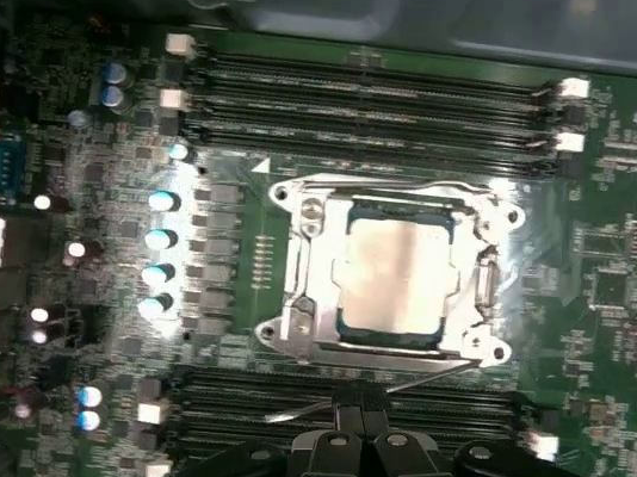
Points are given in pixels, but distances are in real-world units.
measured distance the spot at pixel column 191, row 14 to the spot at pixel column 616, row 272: 20.3 cm
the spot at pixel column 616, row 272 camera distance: 19.5 cm
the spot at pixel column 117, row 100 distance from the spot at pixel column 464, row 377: 17.7 cm
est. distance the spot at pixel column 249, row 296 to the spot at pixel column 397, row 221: 6.7 cm
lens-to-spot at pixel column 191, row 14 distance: 18.2 cm
